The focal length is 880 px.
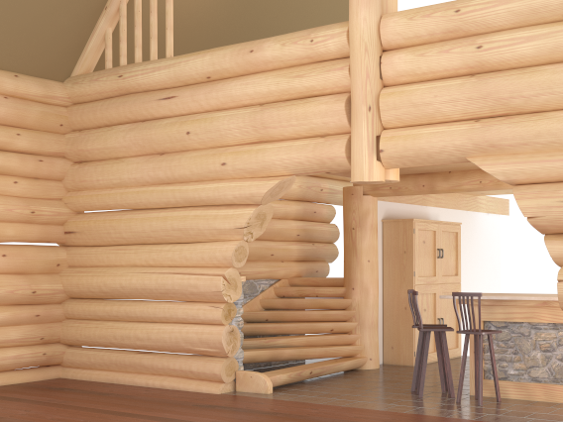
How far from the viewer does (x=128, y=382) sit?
12.1 metres

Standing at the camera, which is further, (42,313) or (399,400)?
(42,313)

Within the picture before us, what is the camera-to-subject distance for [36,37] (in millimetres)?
12449

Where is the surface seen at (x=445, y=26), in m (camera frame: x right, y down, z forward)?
(1.77, -1.98, 9.63)

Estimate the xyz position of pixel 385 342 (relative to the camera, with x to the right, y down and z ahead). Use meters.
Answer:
(1.72, 2.19, 14.52)

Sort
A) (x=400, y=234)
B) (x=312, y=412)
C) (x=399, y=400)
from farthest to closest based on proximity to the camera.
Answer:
(x=400, y=234) → (x=399, y=400) → (x=312, y=412)

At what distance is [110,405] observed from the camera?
10.3 meters

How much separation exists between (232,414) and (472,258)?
918cm

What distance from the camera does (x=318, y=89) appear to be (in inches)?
419

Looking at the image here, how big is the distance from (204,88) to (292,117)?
5.13 feet

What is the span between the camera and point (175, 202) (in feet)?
39.0

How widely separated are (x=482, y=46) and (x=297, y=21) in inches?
277

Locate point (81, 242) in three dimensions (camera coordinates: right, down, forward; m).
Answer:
(-2.97, 0.47, 13.06)

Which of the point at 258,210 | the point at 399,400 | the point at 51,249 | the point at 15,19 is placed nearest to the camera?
the point at 399,400

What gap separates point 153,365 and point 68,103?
4.20 m

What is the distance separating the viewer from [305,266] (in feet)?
48.8

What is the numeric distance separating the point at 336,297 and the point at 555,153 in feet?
19.5

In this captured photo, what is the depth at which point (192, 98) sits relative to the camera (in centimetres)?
1175

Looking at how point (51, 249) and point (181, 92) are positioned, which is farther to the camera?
point (51, 249)

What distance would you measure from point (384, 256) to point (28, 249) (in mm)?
5700

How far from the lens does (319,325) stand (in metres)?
13.6

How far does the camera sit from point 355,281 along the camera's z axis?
13.9 m

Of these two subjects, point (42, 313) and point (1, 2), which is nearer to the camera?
point (1, 2)
